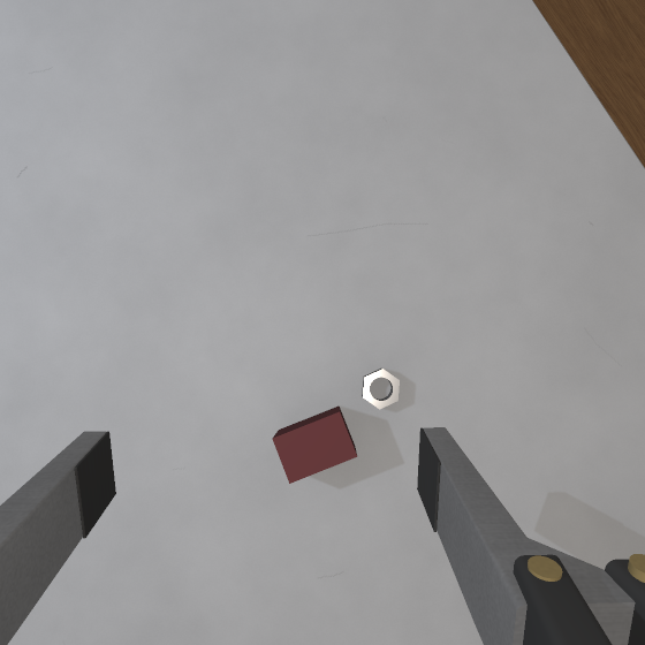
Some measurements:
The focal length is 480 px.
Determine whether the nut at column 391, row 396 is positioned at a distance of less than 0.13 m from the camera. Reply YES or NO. NO.
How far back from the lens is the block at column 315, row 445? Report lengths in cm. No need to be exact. 24 cm.
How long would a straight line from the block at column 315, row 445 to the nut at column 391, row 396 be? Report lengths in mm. 50 mm.
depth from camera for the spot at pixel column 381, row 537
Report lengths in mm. 264 mm.
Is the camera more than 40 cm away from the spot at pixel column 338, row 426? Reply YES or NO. NO.
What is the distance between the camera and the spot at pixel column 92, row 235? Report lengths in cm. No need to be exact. 28 cm.
